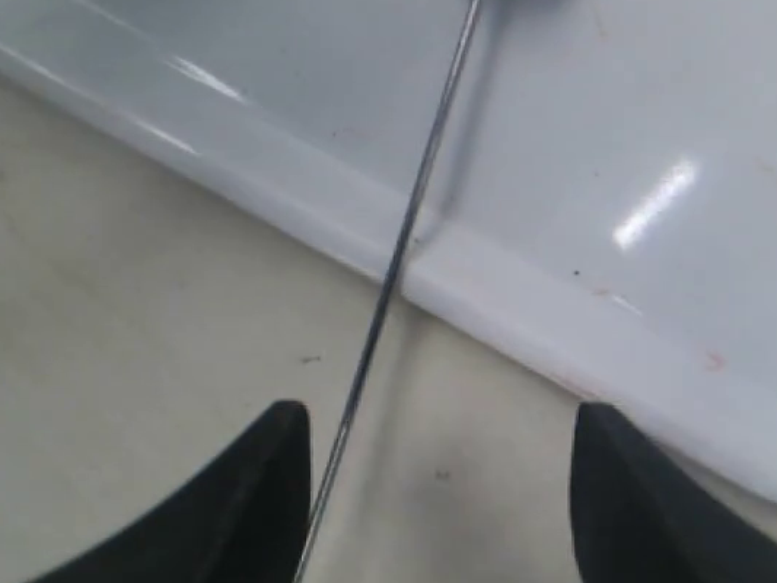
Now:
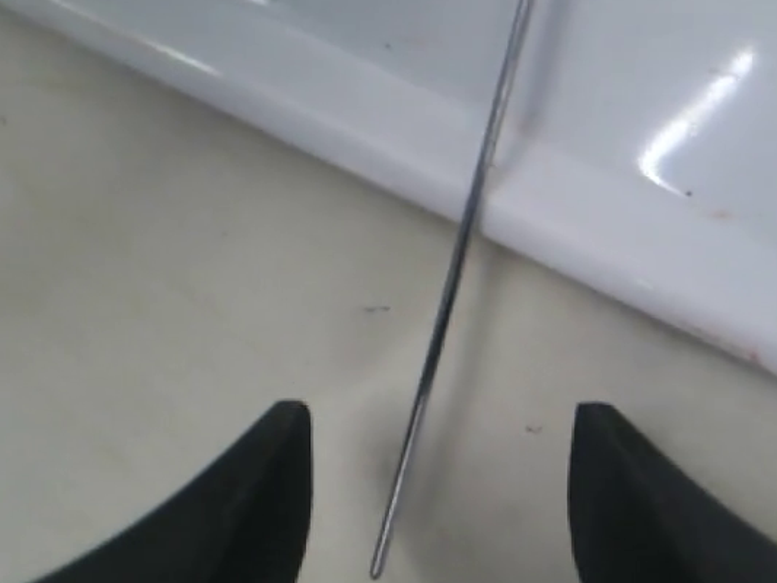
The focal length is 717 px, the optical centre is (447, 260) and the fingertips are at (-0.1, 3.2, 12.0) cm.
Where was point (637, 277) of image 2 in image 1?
[530, 341]
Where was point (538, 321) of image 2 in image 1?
[448, 377]
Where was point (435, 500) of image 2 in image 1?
[351, 536]
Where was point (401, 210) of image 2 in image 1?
[335, 274]
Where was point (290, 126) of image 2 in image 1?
[248, 196]
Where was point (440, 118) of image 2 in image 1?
[373, 198]
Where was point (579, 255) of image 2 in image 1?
[482, 320]
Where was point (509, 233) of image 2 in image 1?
[425, 297]
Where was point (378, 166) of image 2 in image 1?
[318, 234]
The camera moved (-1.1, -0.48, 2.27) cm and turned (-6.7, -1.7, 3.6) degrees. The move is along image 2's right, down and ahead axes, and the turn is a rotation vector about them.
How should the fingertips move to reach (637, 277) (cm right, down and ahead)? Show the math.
In image 1: (530, 341)
Lens distortion: small
Without the rotation = (530, 341) rotated by (6.7, 1.7, -3.6) degrees = (553, 251)
Disparity in x = 553 - 637 = -84 px
Pixels from centre = 553 - 447 = 106 px
Depth = (focal length * move right - pixels from centre * move ahead) / disparity = (717 * (-1.1) - 106 * 2.27) / (-84) = (-788.7 - 240.62) / (-84) = -1029.32 / (-84) = 12.3 cm
Right of the camera = (x - centre x) * depth / focal length = (637 - 447) * 12.3 / 717 = 3.3 cm
Down from the camera = (y - centre y) * depth / focal length = (277 - 260) * 12.3 / 717 = 0.3 cm
From the fingertips = (right, down, depth) - fingertips = (3.3, 0.3, 12.3) - (-0.1, 3.2, 12.0) = (3.4, -2.9, 0.3) cm
Between the fingers? no
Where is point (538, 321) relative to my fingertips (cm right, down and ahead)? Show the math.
In image 1: (448, 377)
Lens distortion: small
Without the rotation = (448, 377) rotated by (6.7, 1.7, -3.6) degrees = (474, 291)
Disparity in x = 474 - 538 = -64 px
Pixels from centre = 474 - 447 = 27 px
Depth = (focal length * move right - pixels from centre * move ahead) / disparity = (717 * (-1.1) - 27 * 2.27) / (-64) = (-788.7 - 61.29) / (-64) = -849.99 / (-64) = 13.3 cm
Right of the camera = (x - centre x) * depth / focal length = (538 - 447) * 13.3 / 717 = 1.7 cm
Down from the camera = (y - centre y) * depth / focal length = (321 - 260) * 13.3 / 717 = 1.1 cm
From the fingertips = (right, down, depth) - fingertips = (1.7, 1.1, 13.3) - (-0.1, 3.2, 12.0) = (1.8, -2.1, 1.3) cm
Between the fingers? no
